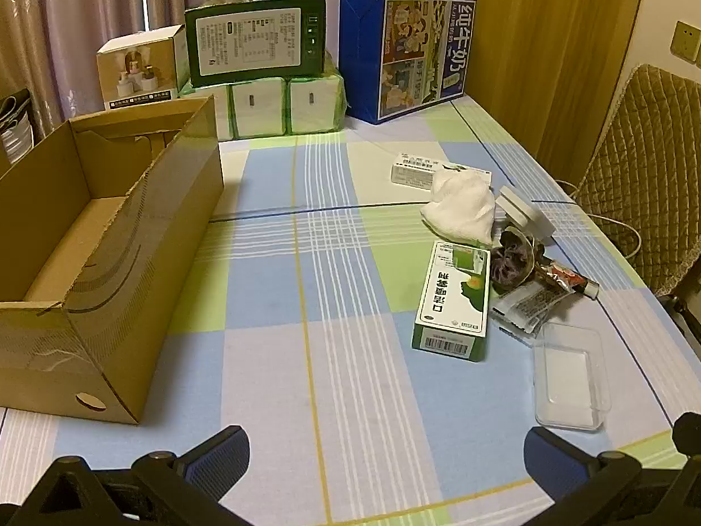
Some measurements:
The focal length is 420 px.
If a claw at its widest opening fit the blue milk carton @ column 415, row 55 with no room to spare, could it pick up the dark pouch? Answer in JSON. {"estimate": "yes"}
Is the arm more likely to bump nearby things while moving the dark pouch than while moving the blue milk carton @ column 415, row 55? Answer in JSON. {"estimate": "no"}
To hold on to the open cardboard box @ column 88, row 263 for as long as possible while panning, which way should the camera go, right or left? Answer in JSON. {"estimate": "left"}
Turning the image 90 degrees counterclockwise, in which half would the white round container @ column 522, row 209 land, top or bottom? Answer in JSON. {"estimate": "top"}
